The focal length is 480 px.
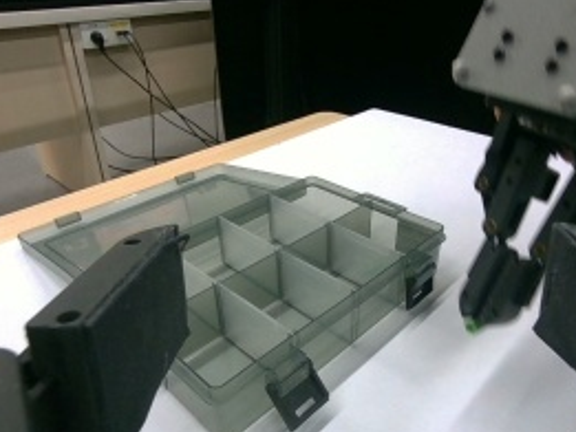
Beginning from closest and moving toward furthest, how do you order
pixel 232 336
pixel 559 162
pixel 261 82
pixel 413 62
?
pixel 232 336, pixel 559 162, pixel 413 62, pixel 261 82

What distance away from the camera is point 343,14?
109.1 cm

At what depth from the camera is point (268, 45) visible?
3.875 ft

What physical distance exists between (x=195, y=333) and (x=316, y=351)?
0.241 ft

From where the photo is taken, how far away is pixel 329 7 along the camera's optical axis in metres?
1.107

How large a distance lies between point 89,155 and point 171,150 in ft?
1.521

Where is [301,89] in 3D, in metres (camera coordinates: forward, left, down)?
(1.230, -0.037, -0.327)

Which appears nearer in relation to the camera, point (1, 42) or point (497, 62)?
point (497, 62)

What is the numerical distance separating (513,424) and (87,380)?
0.744 ft

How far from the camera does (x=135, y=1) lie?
122.6 cm

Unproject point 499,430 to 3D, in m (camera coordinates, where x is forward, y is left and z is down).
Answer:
(0.224, -0.103, 0.105)

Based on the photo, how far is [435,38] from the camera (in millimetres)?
962

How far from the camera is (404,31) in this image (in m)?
1.007

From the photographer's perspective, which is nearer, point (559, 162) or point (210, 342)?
point (210, 342)

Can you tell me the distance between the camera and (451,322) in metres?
0.294

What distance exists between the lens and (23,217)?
47.0 centimetres

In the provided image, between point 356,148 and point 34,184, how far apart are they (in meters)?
1.740

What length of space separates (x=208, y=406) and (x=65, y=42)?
119.9cm

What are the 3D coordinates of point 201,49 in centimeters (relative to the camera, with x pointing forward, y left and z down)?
(143.6, 25.2, -49.4)

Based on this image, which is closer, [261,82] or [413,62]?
[413,62]

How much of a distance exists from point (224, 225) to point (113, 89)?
111.9cm

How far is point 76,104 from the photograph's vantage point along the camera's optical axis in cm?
125.9

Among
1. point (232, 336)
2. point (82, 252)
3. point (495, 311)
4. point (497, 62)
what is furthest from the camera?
point (82, 252)
